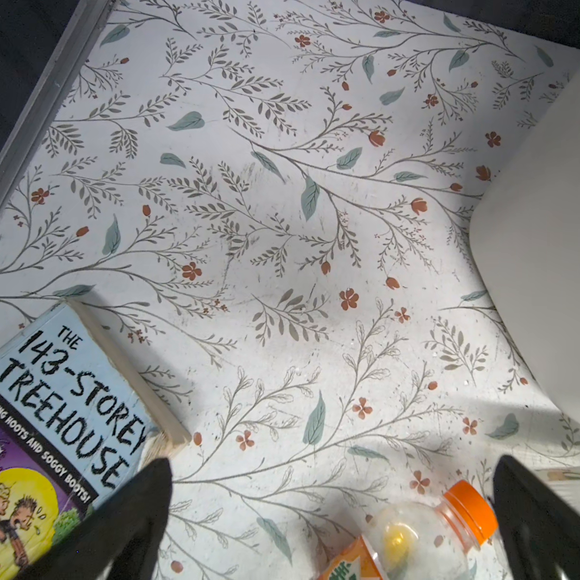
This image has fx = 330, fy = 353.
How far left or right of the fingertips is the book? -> 18.9 centimetres to the left or so.
